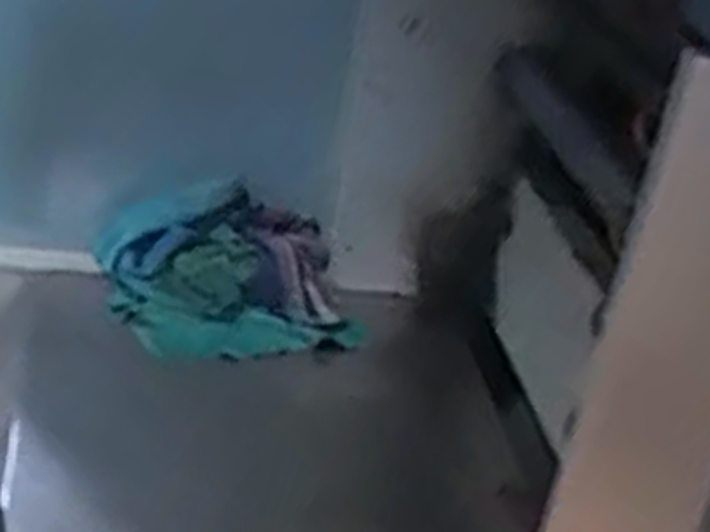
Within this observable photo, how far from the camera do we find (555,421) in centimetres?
133.6

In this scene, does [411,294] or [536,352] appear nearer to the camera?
[536,352]

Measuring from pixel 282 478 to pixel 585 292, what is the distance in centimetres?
39.2

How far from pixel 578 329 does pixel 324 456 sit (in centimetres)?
32.2

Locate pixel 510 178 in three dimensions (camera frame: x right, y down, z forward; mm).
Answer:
(170, -96, 1477)

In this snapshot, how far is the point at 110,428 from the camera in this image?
143.6cm

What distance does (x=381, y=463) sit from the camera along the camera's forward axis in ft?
4.754

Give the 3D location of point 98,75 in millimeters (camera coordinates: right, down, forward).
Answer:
(-300, -224, 1535)

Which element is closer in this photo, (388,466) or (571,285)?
(571,285)

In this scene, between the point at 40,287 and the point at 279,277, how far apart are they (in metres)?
0.277

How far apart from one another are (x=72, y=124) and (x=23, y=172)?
81mm

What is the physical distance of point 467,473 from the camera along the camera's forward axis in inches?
56.65

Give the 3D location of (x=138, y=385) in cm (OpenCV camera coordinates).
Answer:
(-24.2, 13.4, 147.0)

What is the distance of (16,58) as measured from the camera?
1521 mm

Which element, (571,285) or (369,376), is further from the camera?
(369,376)

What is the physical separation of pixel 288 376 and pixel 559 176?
1.232 ft

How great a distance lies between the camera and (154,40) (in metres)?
1.523

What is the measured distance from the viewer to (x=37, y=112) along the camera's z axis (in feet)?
5.042

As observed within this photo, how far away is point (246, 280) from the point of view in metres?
1.494

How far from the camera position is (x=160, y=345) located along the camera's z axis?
1.481m

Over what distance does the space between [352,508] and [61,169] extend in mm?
522
